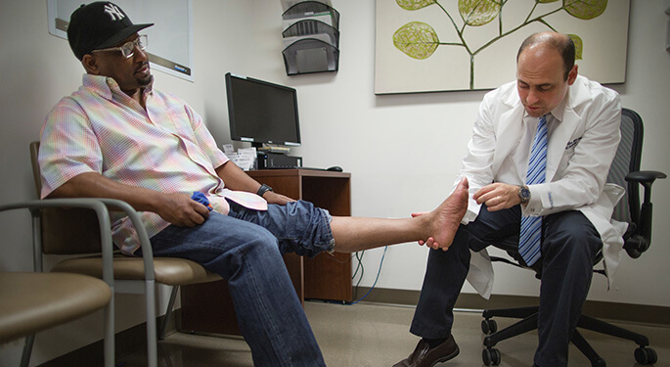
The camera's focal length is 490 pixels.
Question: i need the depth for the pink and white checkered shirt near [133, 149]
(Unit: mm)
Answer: 1380

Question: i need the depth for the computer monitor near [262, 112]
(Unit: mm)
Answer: 2271

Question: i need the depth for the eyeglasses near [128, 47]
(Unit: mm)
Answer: 1447

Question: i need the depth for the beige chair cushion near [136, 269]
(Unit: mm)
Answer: 1187

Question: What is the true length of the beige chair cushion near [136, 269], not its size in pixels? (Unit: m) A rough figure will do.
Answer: 0.41

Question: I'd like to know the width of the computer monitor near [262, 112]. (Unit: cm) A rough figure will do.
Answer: 43

